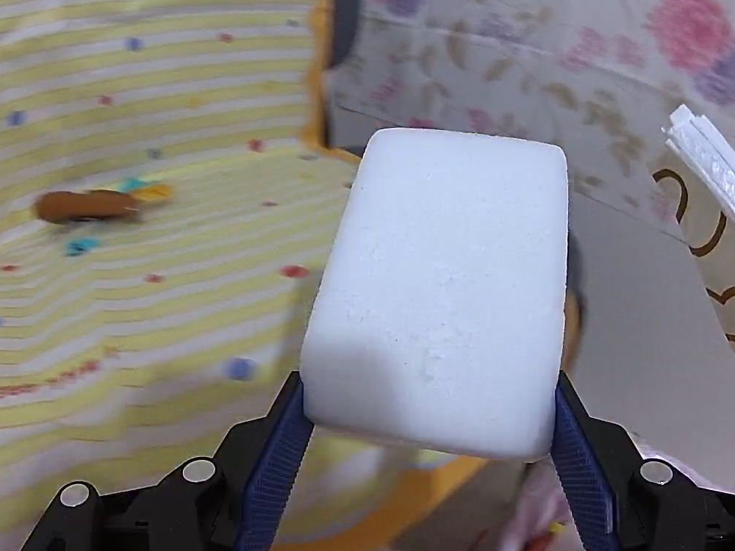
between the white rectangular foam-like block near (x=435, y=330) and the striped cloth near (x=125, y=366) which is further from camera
the striped cloth
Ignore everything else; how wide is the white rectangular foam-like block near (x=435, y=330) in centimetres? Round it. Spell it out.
six centimetres
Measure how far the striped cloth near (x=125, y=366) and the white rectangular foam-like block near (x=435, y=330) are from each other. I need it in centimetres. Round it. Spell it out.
eighteen centimetres
